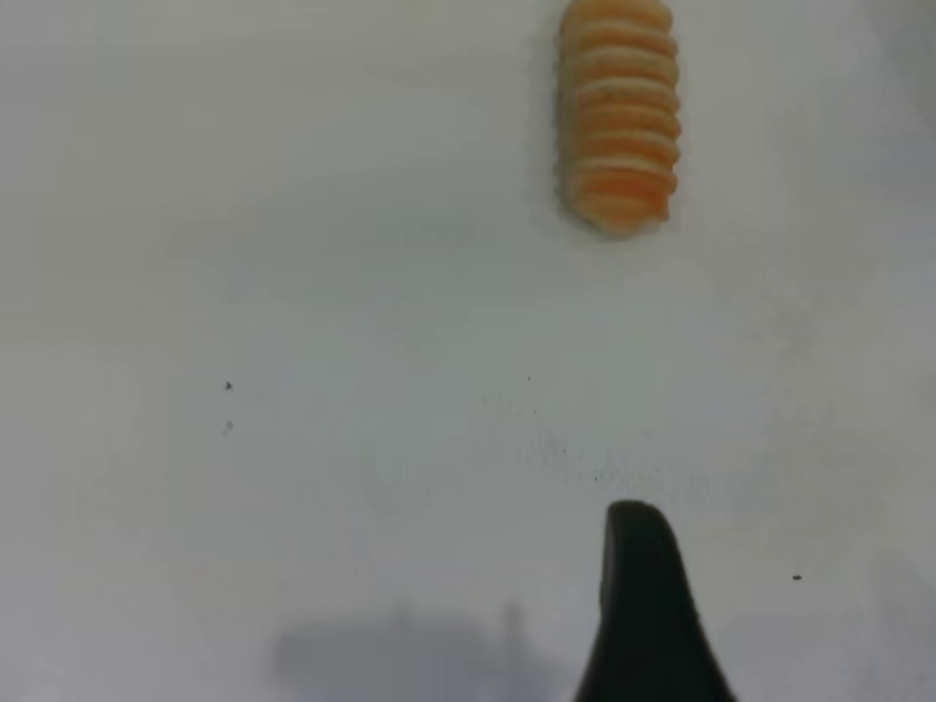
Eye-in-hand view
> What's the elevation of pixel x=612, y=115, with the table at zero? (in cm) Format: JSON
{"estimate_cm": 4.1}
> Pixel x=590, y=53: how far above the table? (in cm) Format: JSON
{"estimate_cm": 3.5}
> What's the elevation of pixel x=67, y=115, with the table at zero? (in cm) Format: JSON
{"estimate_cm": 0.0}
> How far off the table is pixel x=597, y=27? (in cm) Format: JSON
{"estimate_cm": 3.7}
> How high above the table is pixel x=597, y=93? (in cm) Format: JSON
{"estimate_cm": 3.9}
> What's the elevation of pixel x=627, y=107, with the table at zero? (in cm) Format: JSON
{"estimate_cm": 4.2}
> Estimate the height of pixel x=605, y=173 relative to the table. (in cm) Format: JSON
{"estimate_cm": 3.8}
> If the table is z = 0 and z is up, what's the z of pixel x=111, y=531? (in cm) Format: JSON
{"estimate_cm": 0.0}
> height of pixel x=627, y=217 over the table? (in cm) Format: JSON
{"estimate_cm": 2.7}
